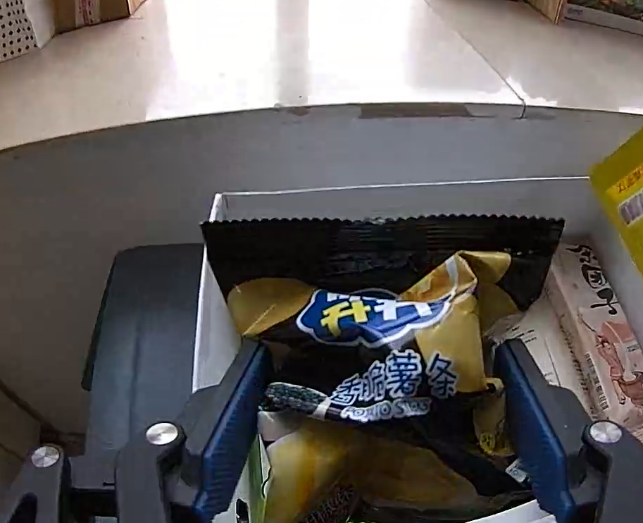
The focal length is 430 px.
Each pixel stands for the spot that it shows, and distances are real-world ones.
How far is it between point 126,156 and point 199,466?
305mm

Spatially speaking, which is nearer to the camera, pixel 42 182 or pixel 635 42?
pixel 42 182

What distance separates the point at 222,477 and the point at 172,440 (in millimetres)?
12

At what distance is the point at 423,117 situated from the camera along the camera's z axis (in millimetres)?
319

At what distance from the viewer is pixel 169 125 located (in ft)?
0.998

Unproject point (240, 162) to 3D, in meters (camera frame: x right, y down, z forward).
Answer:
(-0.066, -0.077, 0.335)

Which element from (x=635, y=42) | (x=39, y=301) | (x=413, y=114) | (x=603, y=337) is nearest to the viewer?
(x=603, y=337)

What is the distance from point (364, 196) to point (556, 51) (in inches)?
14.02

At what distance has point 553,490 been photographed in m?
0.066

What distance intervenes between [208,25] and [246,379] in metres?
0.471

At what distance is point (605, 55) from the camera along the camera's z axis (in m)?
0.431

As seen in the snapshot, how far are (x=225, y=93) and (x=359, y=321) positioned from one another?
0.282 meters

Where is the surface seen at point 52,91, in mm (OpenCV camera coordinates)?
(-282, -164, 355)

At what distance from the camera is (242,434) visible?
0.300 ft

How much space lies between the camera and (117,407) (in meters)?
0.289

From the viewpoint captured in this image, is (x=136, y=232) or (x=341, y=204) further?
(x=136, y=232)

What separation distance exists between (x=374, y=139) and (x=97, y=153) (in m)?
0.227

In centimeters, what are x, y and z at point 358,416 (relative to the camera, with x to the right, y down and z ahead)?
(0.7, 3.1, 8.3)

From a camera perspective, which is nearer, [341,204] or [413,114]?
[341,204]

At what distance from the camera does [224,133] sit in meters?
0.315

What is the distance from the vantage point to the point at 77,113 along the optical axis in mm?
319

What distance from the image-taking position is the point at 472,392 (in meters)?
0.085

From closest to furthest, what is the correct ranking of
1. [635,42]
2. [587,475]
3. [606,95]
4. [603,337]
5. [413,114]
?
[587,475] → [603,337] → [413,114] → [606,95] → [635,42]
